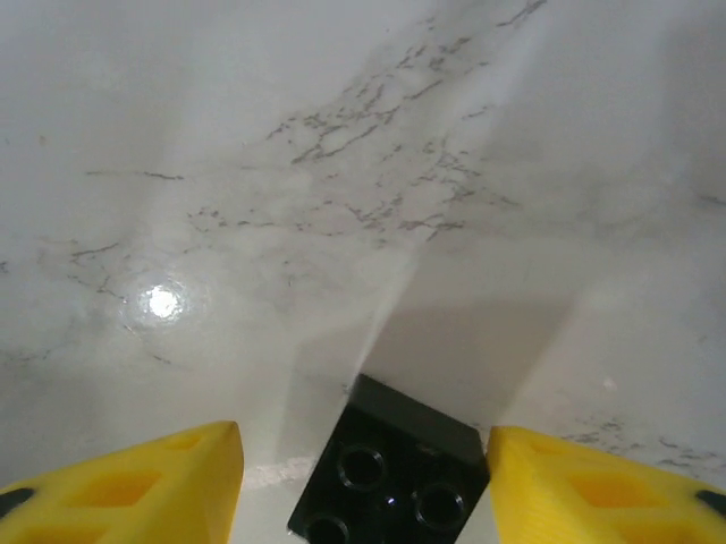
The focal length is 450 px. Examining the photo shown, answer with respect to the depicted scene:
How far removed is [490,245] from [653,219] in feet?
0.11

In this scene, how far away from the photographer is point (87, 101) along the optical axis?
10.7 cm

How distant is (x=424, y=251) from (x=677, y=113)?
0.06 m

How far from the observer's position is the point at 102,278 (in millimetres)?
112

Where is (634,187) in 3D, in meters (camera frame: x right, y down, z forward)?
(0.057, -0.019, 0.093)

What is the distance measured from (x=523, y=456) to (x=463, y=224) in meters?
0.05

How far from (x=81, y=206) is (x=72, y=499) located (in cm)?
7.4

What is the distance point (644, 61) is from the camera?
0.296ft

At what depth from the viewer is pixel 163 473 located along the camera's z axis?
6.9 cm

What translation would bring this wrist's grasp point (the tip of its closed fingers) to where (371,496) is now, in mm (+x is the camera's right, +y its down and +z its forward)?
(1, 9, -4)

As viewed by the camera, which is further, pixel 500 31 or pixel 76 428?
pixel 76 428

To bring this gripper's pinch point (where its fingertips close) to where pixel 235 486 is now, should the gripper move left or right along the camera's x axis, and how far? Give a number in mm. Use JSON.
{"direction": "left", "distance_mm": 26}

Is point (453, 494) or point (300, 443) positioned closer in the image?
point (453, 494)

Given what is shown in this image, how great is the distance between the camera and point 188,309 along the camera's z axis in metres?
0.11

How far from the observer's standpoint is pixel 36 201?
0.11m

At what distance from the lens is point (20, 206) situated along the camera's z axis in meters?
0.11

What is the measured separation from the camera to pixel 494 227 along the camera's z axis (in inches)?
3.86

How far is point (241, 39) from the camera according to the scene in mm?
100

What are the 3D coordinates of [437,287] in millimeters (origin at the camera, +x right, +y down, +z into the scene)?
(17, 3, 101)

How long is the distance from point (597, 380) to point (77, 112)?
0.14 meters

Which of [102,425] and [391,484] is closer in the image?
[391,484]

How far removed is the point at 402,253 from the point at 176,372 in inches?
2.53

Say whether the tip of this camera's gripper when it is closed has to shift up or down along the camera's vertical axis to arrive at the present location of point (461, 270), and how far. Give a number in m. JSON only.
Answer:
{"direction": "up", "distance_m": 0.037}

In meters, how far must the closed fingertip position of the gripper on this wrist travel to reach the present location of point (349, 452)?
0.006

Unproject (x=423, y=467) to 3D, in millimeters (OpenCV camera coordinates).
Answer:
(12, 38, 87)
